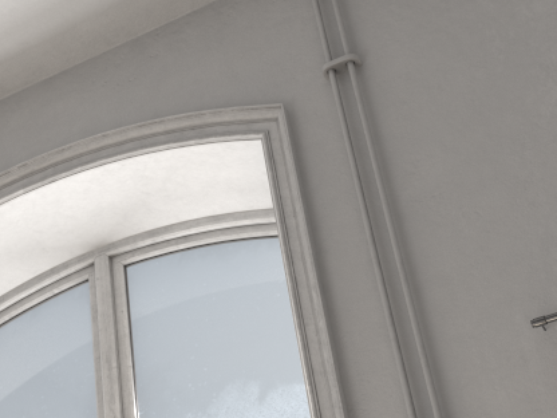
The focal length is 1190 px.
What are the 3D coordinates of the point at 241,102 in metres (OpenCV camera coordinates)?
(-0.13, -0.36, 4.07)

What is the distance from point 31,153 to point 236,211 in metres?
0.80

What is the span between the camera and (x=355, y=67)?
393 cm

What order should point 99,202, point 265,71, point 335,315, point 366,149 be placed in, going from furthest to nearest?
1. point 99,202
2. point 265,71
3. point 366,149
4. point 335,315

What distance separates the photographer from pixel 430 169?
3.62 m

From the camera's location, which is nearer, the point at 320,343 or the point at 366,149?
the point at 320,343

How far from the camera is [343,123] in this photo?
12.4ft

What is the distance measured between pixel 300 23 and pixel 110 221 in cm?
106

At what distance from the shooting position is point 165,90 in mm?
4256

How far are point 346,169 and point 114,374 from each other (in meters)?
1.22

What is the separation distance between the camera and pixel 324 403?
337 centimetres

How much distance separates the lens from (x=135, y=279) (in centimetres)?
455

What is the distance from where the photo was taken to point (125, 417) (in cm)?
423

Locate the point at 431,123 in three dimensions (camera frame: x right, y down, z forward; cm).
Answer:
(46, -26, 370)

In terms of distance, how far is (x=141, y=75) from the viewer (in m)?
4.35

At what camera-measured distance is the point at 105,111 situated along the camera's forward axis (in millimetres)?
4334

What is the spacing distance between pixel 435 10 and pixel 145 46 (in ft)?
3.67

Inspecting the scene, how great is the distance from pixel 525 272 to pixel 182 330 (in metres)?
1.46

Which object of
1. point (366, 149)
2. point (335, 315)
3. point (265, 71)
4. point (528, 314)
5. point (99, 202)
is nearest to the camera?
point (528, 314)

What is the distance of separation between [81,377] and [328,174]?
4.39 feet

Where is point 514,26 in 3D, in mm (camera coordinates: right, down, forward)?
(716, -560, 3757)

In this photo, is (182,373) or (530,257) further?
(182,373)

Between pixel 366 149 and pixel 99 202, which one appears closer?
pixel 366 149
